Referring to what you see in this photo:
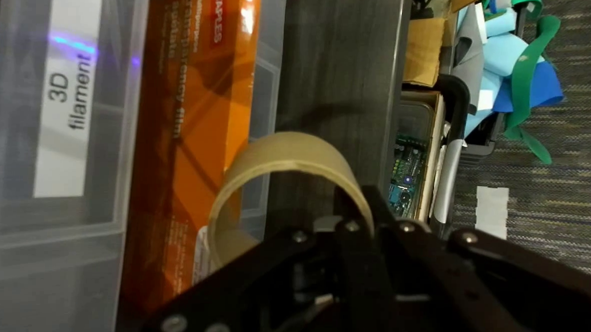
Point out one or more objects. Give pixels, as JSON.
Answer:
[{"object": "tan ring", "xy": [292, 151]}]

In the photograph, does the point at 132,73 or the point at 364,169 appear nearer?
the point at 132,73

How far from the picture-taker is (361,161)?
0.833 feet

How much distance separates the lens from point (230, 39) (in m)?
0.21

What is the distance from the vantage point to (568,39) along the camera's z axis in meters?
1.14

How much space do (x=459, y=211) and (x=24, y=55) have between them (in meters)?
1.34

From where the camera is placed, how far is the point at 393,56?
248mm

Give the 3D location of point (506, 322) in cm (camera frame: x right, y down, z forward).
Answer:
(4.4, 3.2, 7.6)

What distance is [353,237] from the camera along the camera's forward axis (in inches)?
4.74

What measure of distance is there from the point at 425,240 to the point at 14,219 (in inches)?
5.39

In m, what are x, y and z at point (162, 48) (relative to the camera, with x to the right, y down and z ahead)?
(-0.094, -0.083, 0.260)

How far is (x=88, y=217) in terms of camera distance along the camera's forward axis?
0.466ft

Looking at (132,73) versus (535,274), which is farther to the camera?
(132,73)

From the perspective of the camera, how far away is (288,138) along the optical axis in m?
0.17

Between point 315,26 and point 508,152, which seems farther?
point 508,152

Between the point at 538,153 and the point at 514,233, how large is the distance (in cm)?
43.6

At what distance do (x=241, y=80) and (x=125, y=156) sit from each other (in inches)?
3.13

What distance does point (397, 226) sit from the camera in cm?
12.9
